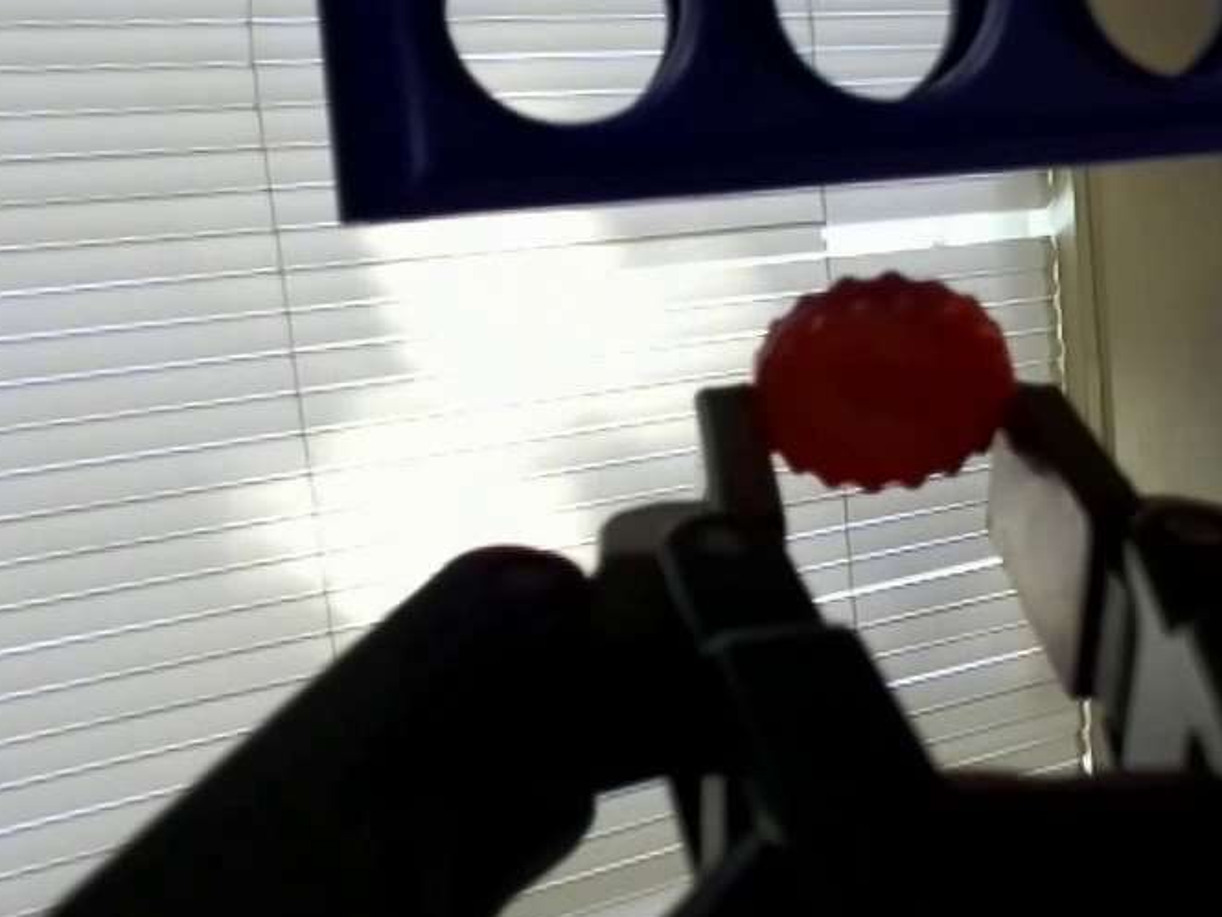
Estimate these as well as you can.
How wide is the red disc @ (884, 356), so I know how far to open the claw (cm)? 3.0
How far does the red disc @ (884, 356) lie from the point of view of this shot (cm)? 15.6
